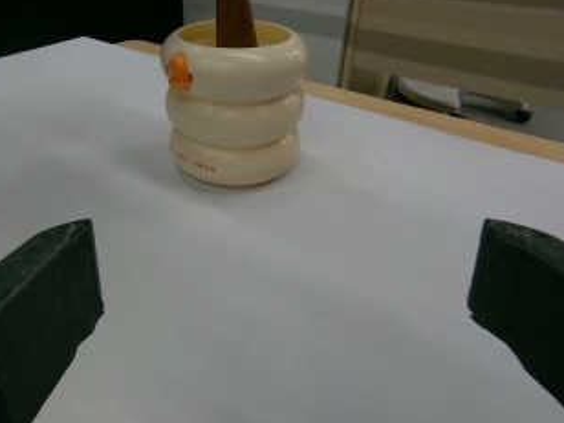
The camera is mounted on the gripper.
Q1. how far away is the spot at pixel (50, 125) from the camera in this shot
Round it.
A1. 36 cm

Q2. What's the depth of the spot at pixel (123, 400) in this frame? Round it.
A2. 16 cm

Q3. camera to the cup at (233, 103) distance pls
Round it.
A3. 25 cm

Q4. I need to know which is nearer the camera, the spot at pixel (253, 77) or the spot at pixel (10, 356).
A4. The spot at pixel (10, 356)

